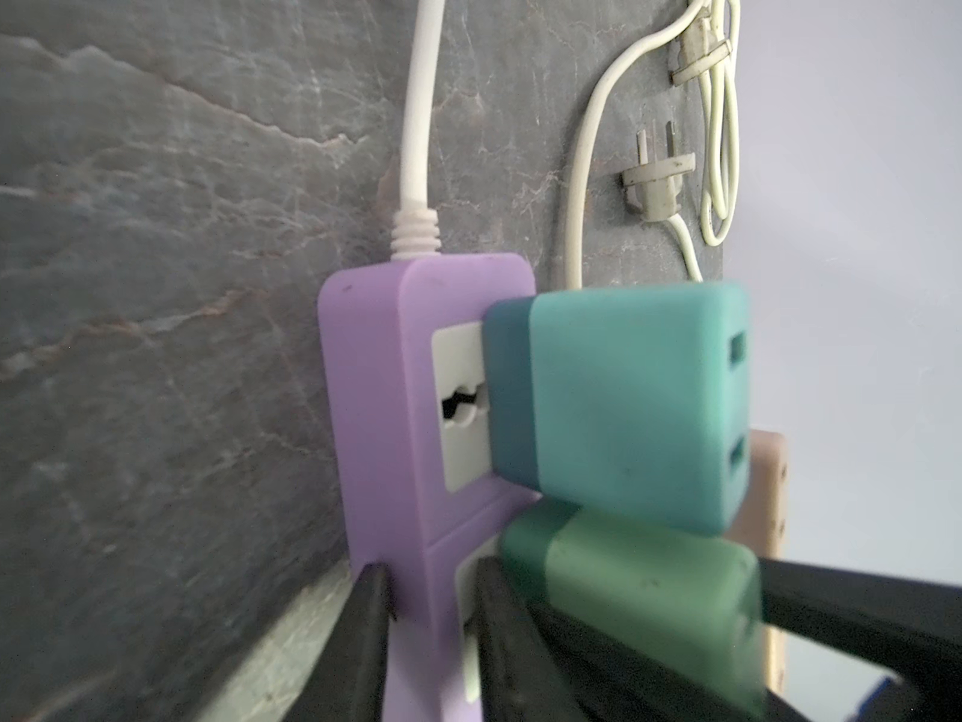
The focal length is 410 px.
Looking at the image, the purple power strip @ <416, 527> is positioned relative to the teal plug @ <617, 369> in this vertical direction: down.
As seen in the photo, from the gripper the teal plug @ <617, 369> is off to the right.
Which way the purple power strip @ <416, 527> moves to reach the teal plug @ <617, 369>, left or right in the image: right.
